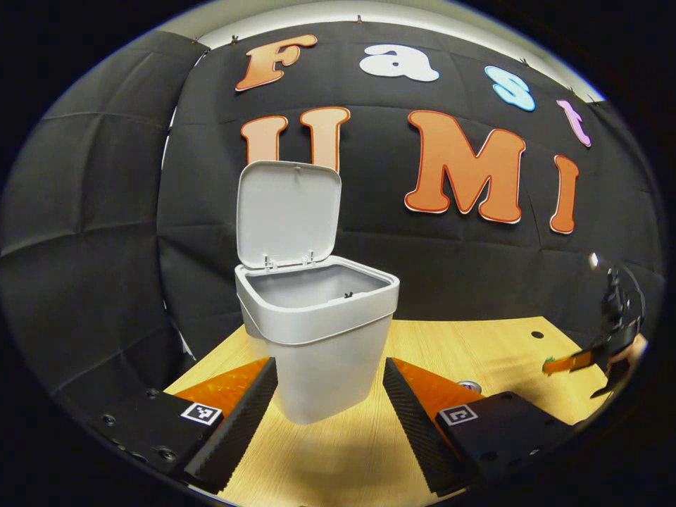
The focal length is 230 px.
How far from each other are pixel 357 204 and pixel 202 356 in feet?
3.081

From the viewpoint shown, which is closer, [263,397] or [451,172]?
[263,397]

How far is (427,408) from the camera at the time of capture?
0.073m

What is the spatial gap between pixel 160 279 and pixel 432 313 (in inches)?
37.17

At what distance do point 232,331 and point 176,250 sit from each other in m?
0.403

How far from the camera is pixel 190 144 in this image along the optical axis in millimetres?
547

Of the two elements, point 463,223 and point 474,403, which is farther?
point 463,223

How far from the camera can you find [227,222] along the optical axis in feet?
2.133

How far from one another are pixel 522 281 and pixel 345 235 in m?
0.625

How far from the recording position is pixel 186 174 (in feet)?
1.891

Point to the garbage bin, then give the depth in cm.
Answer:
[327, 338], 25.6 cm

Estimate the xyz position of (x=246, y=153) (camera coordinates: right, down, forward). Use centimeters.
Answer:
(-27.3, -34.8, 58.1)

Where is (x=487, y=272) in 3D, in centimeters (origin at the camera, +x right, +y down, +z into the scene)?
(46.0, 6.4, 58.0)

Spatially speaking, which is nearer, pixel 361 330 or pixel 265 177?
pixel 361 330

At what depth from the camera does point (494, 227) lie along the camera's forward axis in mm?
531

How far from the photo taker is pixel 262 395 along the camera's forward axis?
0.325 feet

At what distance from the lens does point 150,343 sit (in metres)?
0.521

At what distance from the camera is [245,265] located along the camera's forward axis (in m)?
0.383
